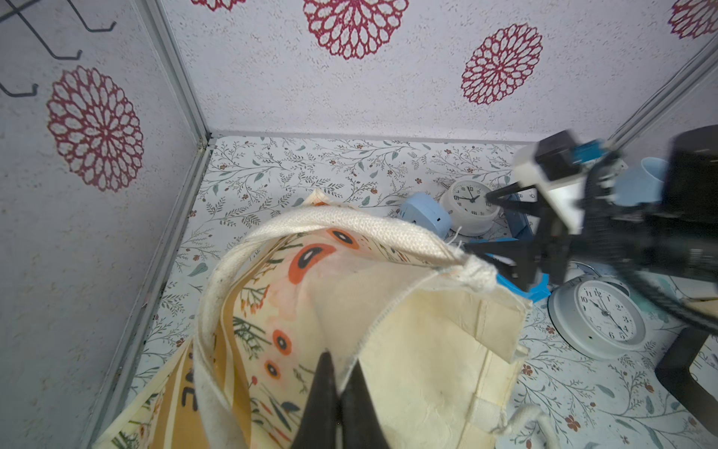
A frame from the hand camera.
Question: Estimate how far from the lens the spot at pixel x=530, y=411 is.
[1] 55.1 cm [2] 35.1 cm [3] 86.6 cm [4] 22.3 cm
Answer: 2

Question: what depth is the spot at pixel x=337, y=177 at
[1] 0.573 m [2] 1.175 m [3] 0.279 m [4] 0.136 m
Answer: 1

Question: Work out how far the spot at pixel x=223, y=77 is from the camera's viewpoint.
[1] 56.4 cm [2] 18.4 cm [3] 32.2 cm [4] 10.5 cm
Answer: 1

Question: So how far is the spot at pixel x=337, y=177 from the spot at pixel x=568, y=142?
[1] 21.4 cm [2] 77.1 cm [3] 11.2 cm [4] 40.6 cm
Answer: 4

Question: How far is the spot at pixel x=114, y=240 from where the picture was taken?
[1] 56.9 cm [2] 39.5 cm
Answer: 2

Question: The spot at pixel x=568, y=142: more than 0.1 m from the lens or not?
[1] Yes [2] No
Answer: 1

